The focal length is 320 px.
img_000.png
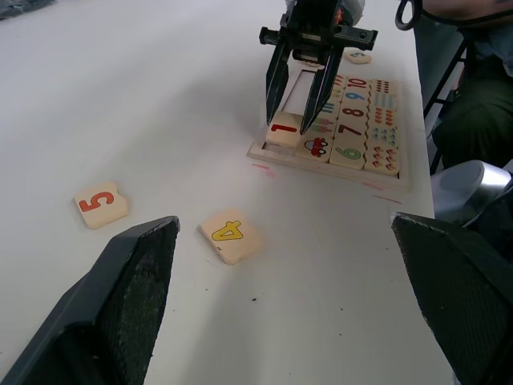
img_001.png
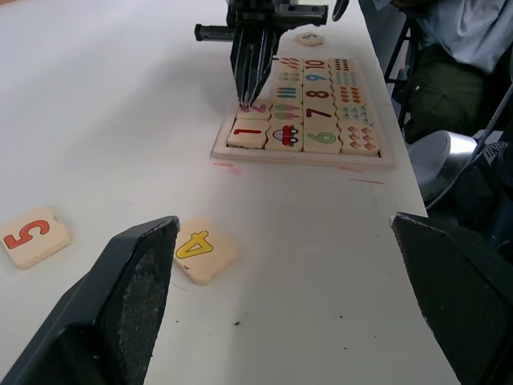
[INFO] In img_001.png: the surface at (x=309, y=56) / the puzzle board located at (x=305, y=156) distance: 0.210 m.
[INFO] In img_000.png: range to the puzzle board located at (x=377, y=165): 0.263 m.
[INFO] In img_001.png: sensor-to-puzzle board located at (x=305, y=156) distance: 0.234 m.
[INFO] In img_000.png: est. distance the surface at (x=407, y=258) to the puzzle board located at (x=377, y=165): 0.184 m.
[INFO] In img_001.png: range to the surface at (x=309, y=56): 0.387 m.
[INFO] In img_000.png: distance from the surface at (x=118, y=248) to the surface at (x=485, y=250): 0.082 m.
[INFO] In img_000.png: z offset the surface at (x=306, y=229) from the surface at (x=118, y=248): 0.146 m.
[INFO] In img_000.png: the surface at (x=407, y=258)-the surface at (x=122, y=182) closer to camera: The surface at (x=407, y=258).
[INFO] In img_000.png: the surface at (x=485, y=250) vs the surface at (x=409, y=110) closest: The surface at (x=485, y=250).
